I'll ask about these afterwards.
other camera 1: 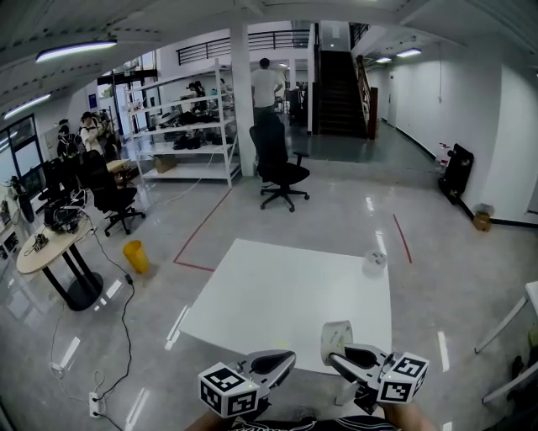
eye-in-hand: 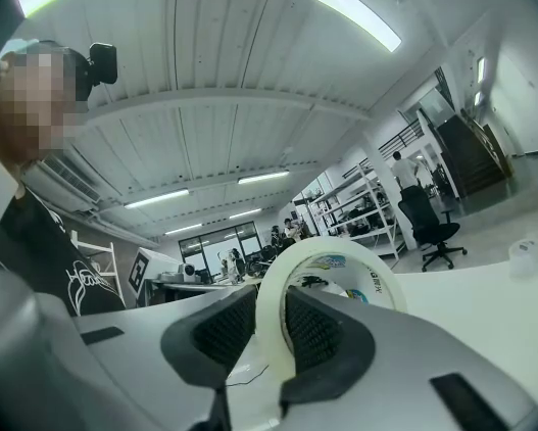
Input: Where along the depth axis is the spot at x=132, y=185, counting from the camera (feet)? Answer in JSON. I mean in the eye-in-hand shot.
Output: {"answer_ft": 5.9}
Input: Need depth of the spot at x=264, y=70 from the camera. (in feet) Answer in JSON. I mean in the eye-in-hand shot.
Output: {"answer_ft": 3.5}
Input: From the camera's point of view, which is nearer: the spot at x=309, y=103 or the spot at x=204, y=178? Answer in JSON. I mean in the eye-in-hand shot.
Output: {"answer": "spot at x=309, y=103"}
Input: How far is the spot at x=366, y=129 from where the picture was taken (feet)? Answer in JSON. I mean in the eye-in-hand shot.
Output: {"answer_ft": 6.9}
